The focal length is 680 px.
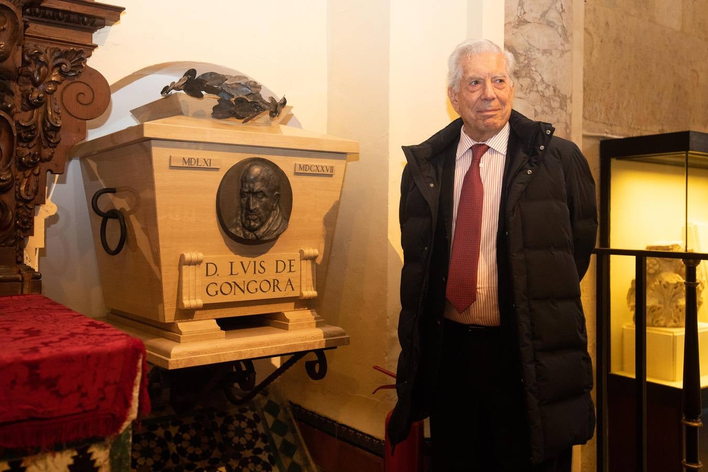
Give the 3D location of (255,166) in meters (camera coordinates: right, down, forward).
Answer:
(-0.32, -0.22, 2.20)

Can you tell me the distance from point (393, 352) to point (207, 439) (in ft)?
2.64

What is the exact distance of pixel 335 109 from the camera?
3051 millimetres

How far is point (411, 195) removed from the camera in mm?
2123

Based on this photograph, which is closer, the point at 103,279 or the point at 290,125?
the point at 103,279

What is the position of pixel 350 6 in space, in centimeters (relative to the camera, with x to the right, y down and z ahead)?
(-2, -99, 293)

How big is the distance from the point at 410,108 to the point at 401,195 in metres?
0.65

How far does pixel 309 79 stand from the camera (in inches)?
121

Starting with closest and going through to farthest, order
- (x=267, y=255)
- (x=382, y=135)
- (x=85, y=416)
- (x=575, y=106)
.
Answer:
(x=85, y=416) → (x=267, y=255) → (x=382, y=135) → (x=575, y=106)

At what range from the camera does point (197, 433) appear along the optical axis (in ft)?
8.75

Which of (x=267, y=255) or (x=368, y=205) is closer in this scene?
(x=267, y=255)

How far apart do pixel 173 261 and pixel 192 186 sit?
24 centimetres

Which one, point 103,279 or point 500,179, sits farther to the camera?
point 103,279

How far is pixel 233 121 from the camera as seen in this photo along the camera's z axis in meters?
2.29

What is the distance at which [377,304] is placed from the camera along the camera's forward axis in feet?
9.04

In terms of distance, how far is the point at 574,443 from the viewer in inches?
75.0

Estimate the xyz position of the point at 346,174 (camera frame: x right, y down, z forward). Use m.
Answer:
(-0.03, -0.26, 2.92)

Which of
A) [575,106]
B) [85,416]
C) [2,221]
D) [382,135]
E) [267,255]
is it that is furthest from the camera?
[575,106]

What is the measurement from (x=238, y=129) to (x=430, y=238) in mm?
721

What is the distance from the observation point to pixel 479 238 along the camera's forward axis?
1980 mm

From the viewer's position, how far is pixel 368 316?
2799mm

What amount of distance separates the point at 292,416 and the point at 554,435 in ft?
4.70

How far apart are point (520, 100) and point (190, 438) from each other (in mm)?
2027
